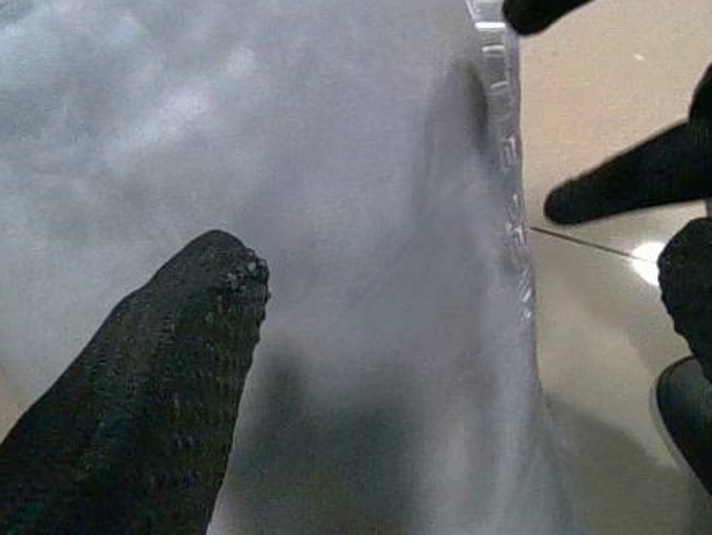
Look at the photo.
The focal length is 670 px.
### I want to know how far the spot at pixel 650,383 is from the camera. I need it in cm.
roughly 51.2 centimetres

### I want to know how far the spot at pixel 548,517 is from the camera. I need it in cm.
roughly 36.6 centimetres

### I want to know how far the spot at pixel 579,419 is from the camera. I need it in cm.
roughly 49.7 centimetres

